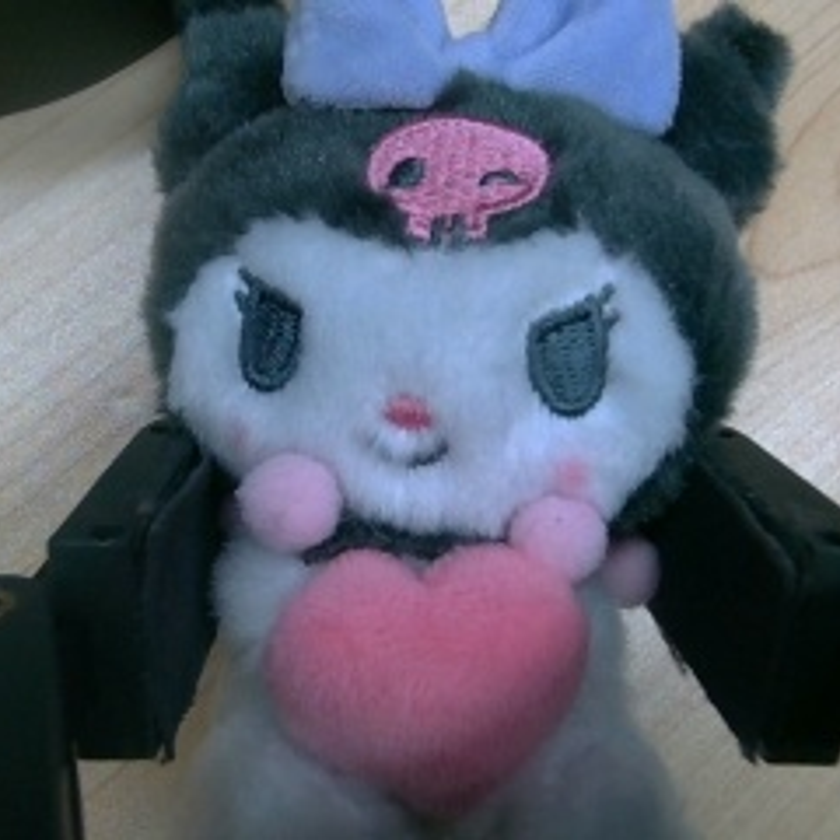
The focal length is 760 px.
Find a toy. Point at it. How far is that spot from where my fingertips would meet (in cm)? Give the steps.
Where the fingertips would meet: at (425, 471), depth ~ 11.4 cm
Toy: at (449, 299), depth ~ 6.7 cm
Ahead = object depth - fingertip depth = 6.7 - 11.4 = -4.7 cm
Right of the fingertips ~ -0.2 cm
Down from the fingertips ~ -1.8 cm
Distance = sqrt(ahead**2 + right**2 + down**2) = sqrt((-4.7)**2 + (-0.2)**2 + (-1.8)**2) = 5.0 cm
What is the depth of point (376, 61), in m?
0.07
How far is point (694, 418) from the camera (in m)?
0.07
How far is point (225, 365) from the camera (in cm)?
7.3
